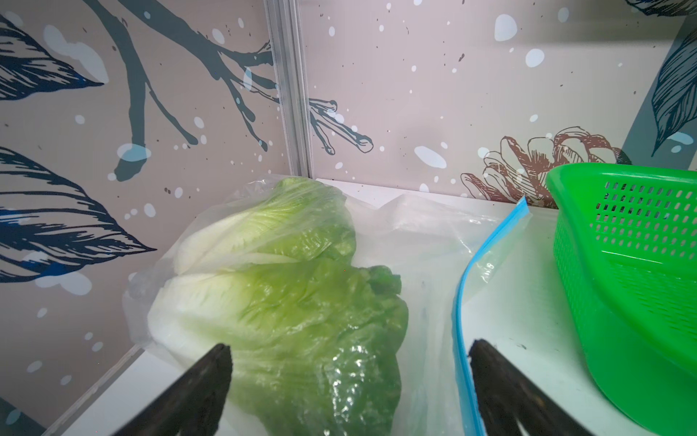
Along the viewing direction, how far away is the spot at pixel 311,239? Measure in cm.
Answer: 21 cm
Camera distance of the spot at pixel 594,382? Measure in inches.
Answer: 8 in
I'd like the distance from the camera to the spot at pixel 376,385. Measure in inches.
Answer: 5 in
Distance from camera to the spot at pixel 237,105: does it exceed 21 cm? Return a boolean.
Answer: True
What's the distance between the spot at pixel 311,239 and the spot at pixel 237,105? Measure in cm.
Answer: 28 cm
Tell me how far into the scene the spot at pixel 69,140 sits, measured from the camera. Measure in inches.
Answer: 8 in
